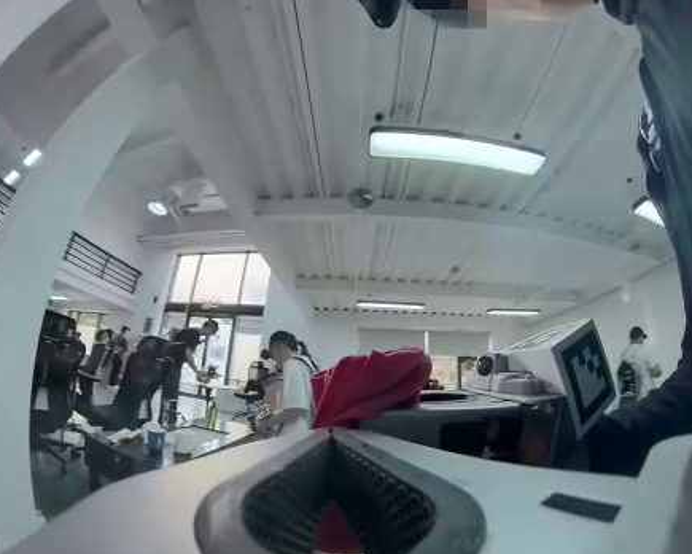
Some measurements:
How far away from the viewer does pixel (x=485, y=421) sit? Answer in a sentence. The depth is 0.11 m.
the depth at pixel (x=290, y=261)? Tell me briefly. Roughly 3.59 m.
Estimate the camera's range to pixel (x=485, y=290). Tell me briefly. Somewhere near 3.99 m.
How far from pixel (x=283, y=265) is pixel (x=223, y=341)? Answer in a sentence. It's about 3.58 m.
